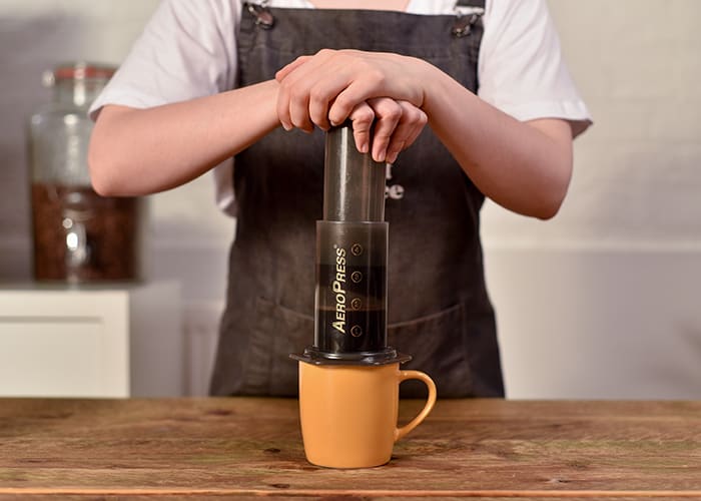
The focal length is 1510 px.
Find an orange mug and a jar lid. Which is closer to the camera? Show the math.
Orange mug: at (354, 412), depth: about 116.0 cm
Jar lid: at (79, 72), depth: about 223.0 cm
Comparison: 116.0 < 223.0
Closer to the camera: orange mug
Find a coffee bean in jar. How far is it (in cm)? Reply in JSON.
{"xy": [69, 190], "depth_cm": 220.7}
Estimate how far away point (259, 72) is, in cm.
163.9
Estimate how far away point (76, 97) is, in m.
2.26
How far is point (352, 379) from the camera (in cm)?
115.6
